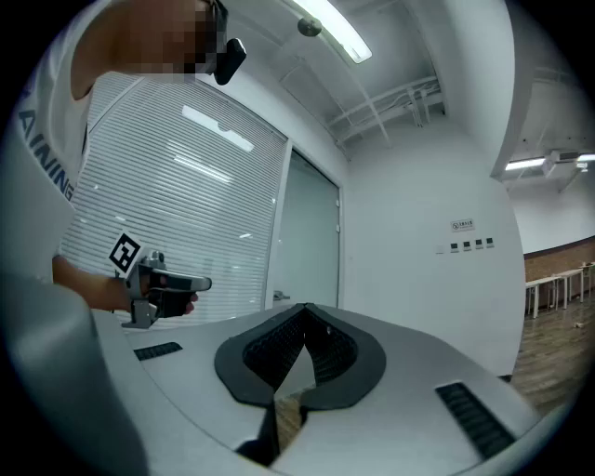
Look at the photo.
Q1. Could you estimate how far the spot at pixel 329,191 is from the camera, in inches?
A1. Maybe 67.8 inches.

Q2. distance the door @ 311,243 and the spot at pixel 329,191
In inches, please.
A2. I get 30.6 inches.

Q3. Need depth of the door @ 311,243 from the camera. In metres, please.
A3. Estimated at 1.375 metres.

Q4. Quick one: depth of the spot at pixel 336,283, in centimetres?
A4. Around 154.3 centimetres.

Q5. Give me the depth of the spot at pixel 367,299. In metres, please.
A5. Approximately 1.454 metres.

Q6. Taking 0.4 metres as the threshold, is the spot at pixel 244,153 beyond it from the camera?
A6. yep

